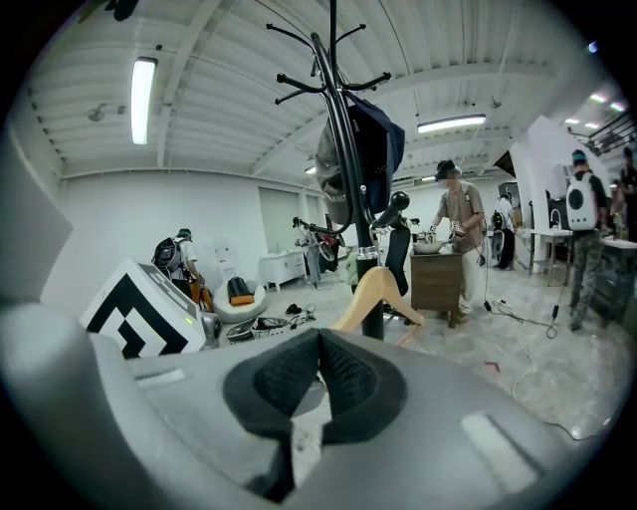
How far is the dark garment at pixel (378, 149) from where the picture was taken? 26.3 cm.
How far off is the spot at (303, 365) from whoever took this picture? 8.4 cm.
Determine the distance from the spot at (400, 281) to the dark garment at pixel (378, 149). 142.8 cm.
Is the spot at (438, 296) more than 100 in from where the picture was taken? No.
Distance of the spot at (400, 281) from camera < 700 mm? No.
